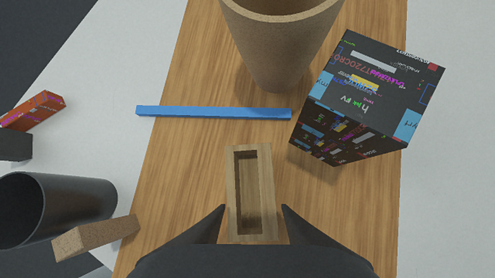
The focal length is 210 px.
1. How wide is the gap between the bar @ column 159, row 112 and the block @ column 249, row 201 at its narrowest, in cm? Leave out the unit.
3.7
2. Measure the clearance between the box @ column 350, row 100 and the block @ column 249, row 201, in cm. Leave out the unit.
2.2
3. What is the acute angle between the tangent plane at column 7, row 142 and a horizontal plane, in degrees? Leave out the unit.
90
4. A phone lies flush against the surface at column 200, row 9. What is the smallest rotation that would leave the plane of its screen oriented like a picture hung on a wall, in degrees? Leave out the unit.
90
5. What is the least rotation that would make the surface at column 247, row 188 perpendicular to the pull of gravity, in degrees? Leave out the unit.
0
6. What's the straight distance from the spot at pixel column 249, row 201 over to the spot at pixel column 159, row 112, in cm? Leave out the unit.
14.7
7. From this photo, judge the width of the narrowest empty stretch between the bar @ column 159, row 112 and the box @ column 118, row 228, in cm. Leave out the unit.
11.3
